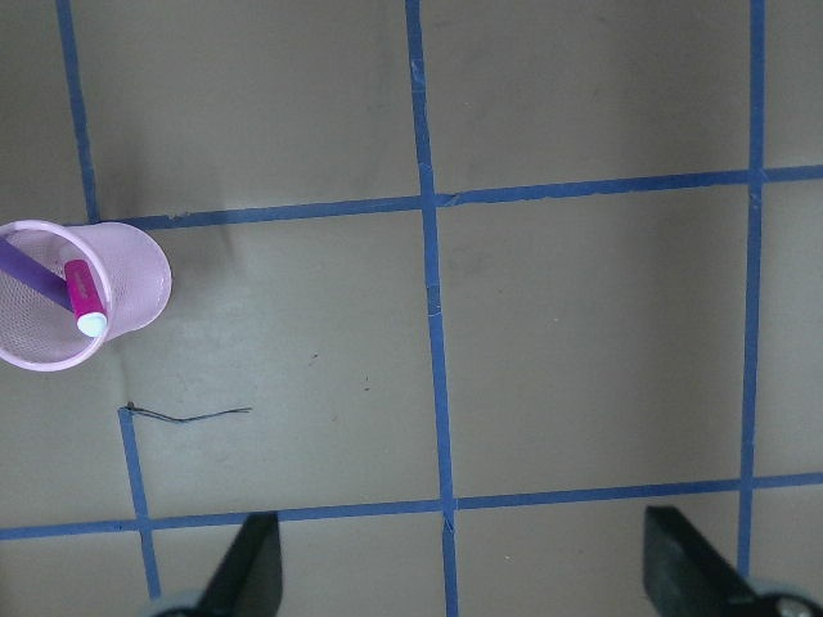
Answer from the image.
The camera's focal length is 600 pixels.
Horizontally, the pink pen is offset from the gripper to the left.
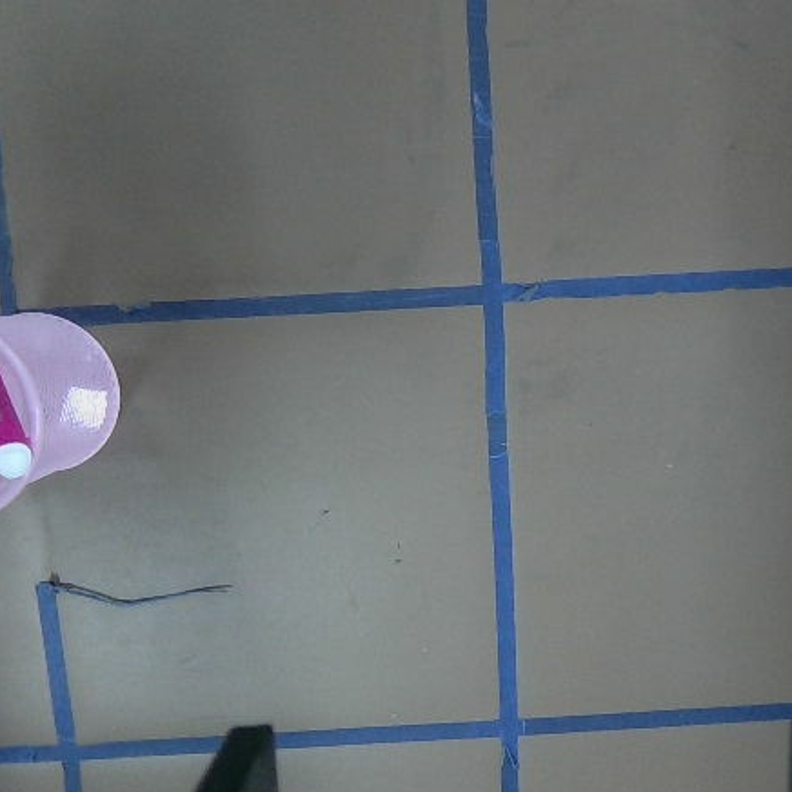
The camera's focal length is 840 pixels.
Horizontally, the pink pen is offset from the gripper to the left.
